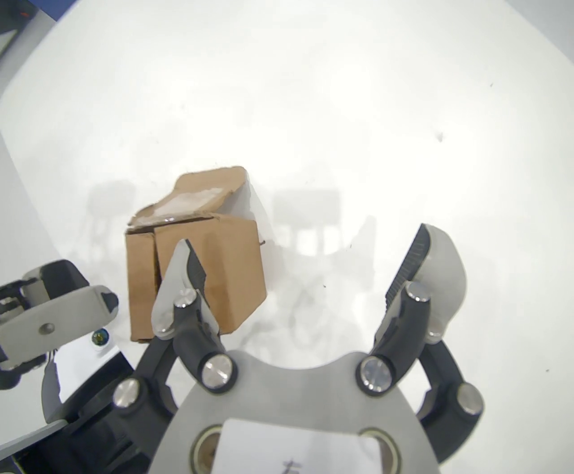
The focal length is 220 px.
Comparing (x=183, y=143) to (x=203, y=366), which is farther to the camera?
(x=183, y=143)

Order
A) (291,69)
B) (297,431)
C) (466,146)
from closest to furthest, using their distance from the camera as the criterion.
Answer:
(297,431) → (466,146) → (291,69)

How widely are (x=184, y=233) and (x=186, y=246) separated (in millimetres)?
45

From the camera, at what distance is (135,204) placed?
9.44 inches

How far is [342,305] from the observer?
210 millimetres

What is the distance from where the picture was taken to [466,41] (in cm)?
21.4

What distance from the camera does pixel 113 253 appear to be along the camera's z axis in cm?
23.9

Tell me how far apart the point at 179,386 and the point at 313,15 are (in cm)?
43.7

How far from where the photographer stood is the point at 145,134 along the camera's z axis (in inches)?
9.59

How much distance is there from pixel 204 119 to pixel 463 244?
298 millimetres

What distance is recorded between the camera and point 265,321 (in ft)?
0.710

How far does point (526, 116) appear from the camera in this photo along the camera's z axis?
0.668ft

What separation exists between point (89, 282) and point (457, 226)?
41.2 centimetres

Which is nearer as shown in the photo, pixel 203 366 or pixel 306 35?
pixel 203 366

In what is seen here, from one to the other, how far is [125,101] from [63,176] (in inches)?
5.04

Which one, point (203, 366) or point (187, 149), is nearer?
point (203, 366)

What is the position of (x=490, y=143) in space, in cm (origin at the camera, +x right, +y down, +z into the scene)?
(19.4, -7.9, 20.6)

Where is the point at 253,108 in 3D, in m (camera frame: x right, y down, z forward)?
(-0.043, -0.125, 0.232)

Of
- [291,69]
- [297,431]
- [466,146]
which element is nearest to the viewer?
[297,431]

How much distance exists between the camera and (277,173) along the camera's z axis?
224 mm

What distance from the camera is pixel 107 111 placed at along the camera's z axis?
0.252m

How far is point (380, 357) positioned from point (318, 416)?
0.075ft

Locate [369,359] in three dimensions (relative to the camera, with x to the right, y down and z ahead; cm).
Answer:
(2.0, 3.6, 5.7)
